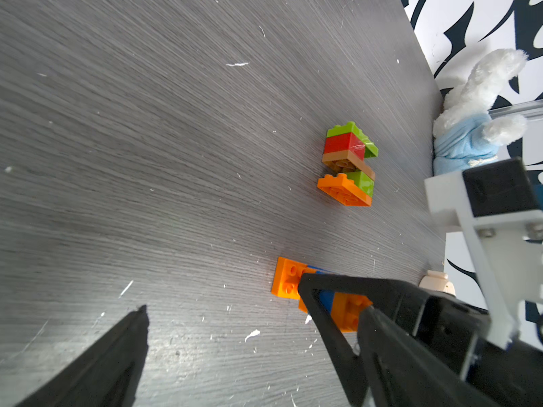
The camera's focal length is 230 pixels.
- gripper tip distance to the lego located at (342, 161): 204 mm
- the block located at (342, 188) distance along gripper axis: 155 mm
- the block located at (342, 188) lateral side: Right
